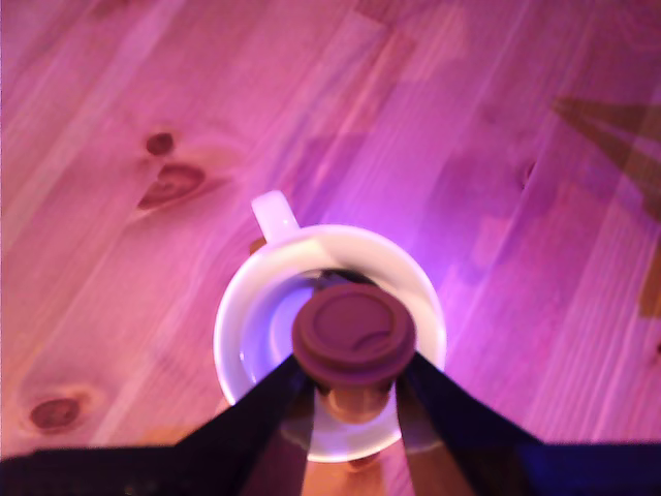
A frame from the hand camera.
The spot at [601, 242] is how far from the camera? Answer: The camera is 10.1 in from the spot at [601, 242].
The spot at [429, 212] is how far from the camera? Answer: The camera is 10.2 in from the spot at [429, 212].
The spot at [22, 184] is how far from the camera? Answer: The camera is 10.1 in from the spot at [22, 184].
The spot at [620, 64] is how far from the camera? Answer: The camera is 11.1 in from the spot at [620, 64].
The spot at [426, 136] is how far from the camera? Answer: The camera is 10.6 in from the spot at [426, 136].
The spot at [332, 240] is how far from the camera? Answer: The camera is 7.2 in from the spot at [332, 240].
